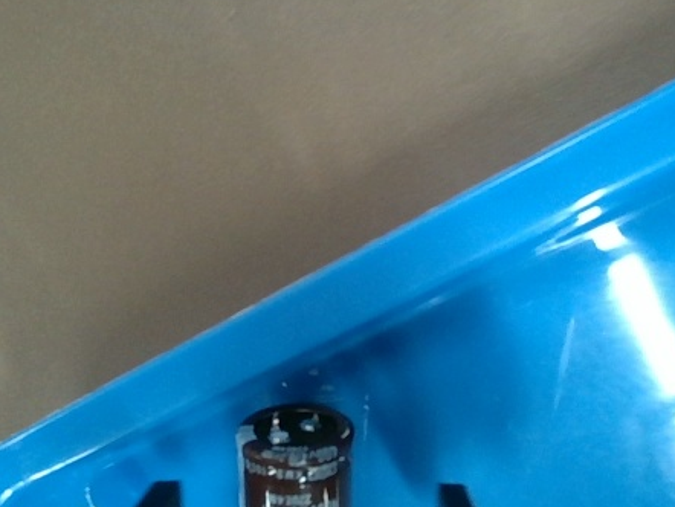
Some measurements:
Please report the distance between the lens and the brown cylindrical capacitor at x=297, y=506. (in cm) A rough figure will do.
13 centimetres
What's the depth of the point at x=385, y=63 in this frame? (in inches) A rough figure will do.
6 inches
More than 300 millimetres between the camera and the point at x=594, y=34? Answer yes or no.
no
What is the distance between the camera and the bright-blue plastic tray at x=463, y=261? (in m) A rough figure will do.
0.11 metres
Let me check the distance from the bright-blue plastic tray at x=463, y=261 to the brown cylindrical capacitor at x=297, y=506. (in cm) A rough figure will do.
7 centimetres
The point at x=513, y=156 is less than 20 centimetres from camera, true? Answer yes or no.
yes
